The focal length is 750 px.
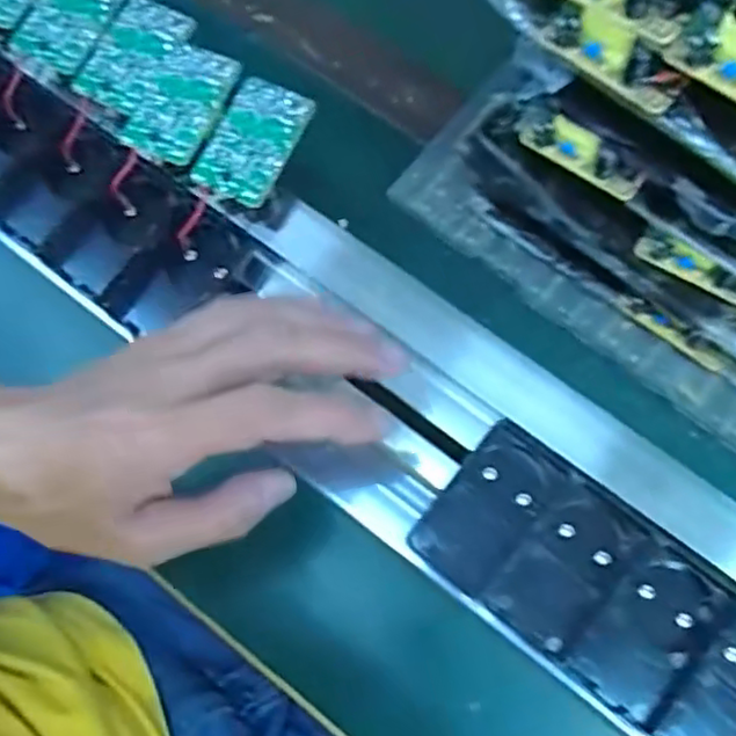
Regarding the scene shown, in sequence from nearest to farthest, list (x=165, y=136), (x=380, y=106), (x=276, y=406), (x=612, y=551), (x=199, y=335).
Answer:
(x=276, y=406) < (x=199, y=335) < (x=612, y=551) < (x=165, y=136) < (x=380, y=106)

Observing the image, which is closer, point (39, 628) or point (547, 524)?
point (547, 524)

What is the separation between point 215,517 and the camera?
30.0cm

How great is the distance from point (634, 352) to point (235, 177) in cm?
23.0

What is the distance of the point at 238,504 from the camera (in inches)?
11.82

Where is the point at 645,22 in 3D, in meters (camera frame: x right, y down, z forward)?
(0.109, -0.135, 0.292)

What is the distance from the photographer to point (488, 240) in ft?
1.427

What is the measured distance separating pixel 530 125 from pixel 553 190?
43 mm

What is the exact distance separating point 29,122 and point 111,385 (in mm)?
208

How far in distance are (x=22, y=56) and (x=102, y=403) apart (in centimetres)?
23.7

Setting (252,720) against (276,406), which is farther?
(252,720)

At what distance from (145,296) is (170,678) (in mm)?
264

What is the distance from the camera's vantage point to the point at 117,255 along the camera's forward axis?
38.3 cm

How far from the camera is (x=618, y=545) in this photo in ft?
1.078

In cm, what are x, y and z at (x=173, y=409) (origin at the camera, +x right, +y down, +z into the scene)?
(-7.1, 1.5, 27.6)

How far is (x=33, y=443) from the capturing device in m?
0.292

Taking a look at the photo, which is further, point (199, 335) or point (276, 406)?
point (199, 335)

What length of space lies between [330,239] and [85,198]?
129 mm

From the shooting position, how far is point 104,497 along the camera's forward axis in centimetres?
29.0

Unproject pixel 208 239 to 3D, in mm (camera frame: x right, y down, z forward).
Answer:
(-82, -66, 391)

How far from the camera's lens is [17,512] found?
0.298 metres

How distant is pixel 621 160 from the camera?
1.168 feet

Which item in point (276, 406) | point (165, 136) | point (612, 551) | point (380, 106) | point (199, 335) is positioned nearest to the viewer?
point (276, 406)
